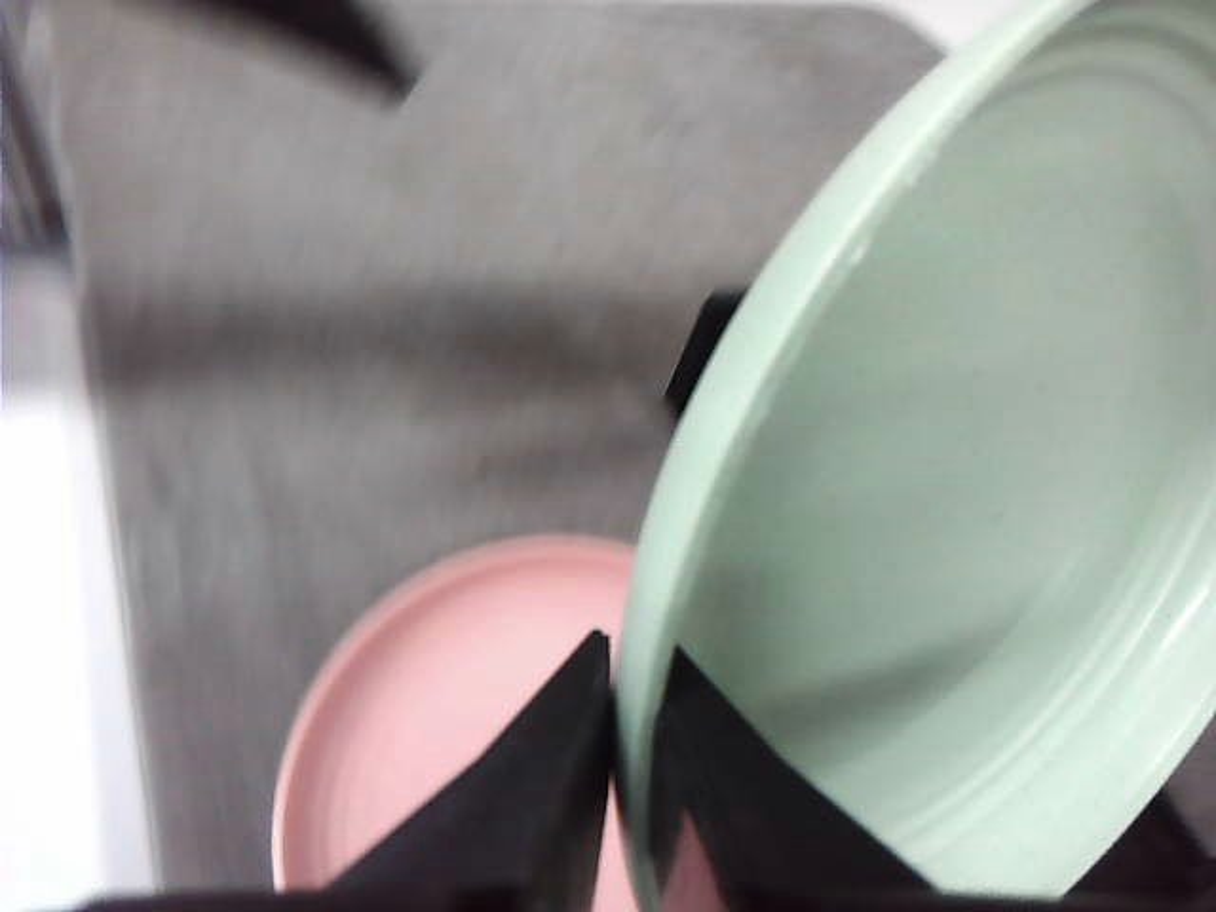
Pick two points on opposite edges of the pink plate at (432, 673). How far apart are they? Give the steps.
Physical span: about 16.0 cm
Edge pixels: (274, 806), (602, 540)
Span in the image = sqrt((602 - 274)^2 + (806 - 540)^2) = 422 px
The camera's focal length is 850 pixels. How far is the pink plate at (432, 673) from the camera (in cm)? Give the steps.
Distance from the camera = focal length * physical span / span in the image = 850 * 16.0 / 422 = 32.2 cm
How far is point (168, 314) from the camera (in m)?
0.439
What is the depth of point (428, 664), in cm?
33.2
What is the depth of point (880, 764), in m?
0.185
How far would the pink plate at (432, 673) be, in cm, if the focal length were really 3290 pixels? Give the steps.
Distance from the camera = focal length * physical span / span in the image = 3290 * 16.0 / 422 = 124.7 cm
